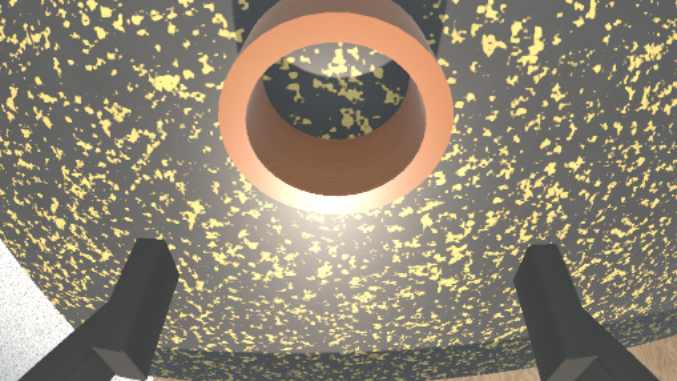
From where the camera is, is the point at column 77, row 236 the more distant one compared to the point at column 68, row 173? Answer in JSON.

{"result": true}

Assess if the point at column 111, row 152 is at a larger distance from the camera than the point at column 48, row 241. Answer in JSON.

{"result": false}

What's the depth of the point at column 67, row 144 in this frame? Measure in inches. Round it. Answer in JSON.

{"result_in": 9}

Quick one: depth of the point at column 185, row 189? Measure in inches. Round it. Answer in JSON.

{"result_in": 10}

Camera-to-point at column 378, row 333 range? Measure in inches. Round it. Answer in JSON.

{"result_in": 15}

